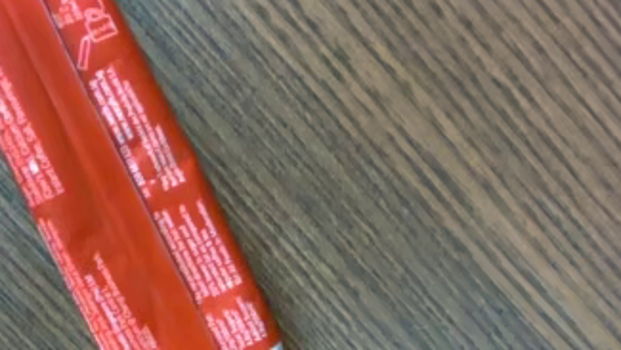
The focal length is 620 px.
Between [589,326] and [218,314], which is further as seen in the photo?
[589,326]

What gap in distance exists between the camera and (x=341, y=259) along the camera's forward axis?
4.69 inches

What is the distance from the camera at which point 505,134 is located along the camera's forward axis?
0.413 ft

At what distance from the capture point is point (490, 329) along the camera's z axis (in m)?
0.125

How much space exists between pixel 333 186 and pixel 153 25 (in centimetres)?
4.4

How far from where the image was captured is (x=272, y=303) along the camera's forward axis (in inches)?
4.58

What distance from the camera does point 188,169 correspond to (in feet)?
0.351

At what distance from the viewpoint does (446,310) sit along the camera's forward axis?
0.123m

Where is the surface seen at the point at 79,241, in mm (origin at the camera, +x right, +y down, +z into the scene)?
(-39, 11, 100)

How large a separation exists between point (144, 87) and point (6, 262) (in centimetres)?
4.1

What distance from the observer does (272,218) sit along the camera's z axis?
11.7cm

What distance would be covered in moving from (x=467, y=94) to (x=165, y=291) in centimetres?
6.8

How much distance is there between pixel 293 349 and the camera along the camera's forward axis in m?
0.117

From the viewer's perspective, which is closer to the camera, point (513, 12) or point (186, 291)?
point (186, 291)

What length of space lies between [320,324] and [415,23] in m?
0.059

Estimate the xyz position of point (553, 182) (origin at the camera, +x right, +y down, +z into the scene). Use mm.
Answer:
(46, 2, 128)

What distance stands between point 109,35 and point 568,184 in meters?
0.090

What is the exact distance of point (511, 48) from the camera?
127 millimetres

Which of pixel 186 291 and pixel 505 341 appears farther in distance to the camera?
pixel 505 341

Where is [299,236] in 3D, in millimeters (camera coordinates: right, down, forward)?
(-2, 12, 118)
